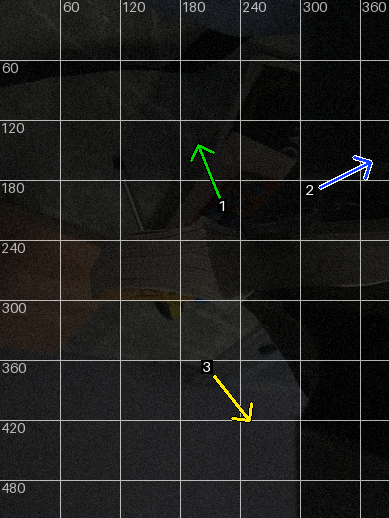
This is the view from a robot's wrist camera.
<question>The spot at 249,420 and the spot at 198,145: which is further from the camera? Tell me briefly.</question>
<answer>The spot at 249,420, by depth.</answer>
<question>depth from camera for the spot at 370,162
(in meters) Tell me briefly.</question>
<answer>0.033 m from the camera.</answer>
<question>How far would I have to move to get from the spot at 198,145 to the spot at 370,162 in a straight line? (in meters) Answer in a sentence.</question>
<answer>They're about 0.229 m apart.</answer>
